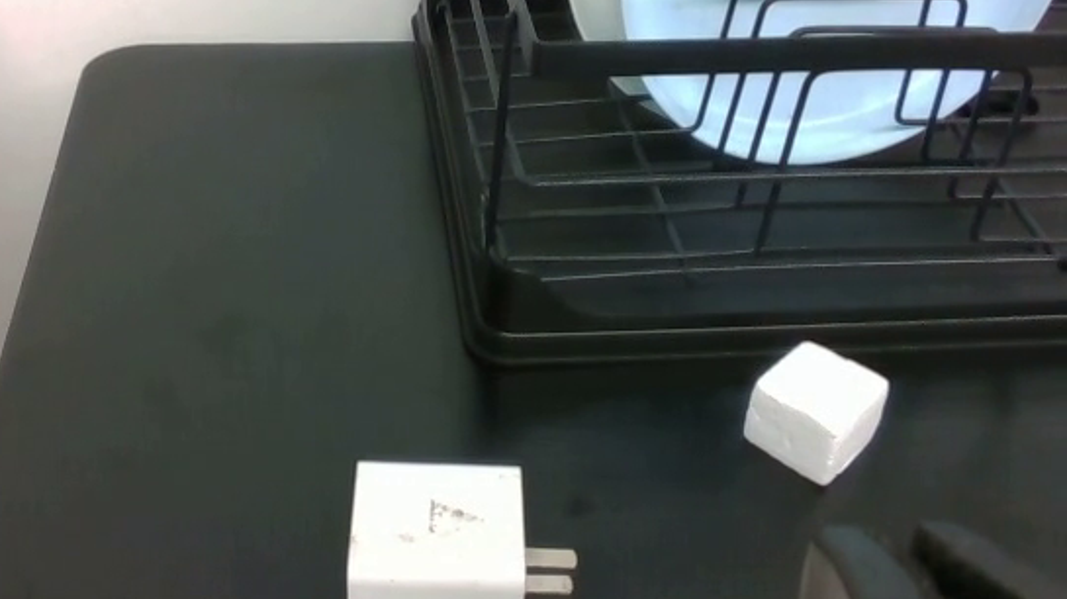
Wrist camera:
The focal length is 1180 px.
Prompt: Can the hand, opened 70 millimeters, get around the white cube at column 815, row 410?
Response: Yes

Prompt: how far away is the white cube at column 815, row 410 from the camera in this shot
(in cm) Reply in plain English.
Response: Relative to the camera, the white cube at column 815, row 410 sits at a depth of 41.7 centimeters.

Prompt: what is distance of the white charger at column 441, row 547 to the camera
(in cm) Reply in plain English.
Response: Measured from the camera, the white charger at column 441, row 547 is 36.3 centimeters away.

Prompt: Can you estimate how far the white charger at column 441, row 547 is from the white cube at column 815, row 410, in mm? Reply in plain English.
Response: The 3D distance between the white cube at column 815, row 410 and the white charger at column 441, row 547 comes to 147 millimeters.

